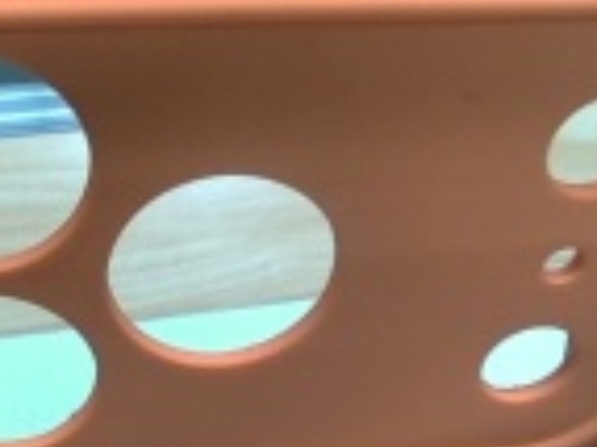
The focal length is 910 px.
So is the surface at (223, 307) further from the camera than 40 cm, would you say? No
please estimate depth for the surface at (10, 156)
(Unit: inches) The depth is 13.3 in.
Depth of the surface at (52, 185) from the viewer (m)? 0.332 m from the camera.
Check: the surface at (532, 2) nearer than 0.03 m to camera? No
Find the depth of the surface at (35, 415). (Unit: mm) It's roughly 254 mm from the lens.
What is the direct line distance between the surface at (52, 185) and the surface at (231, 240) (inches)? My estimate is 2.8 in.
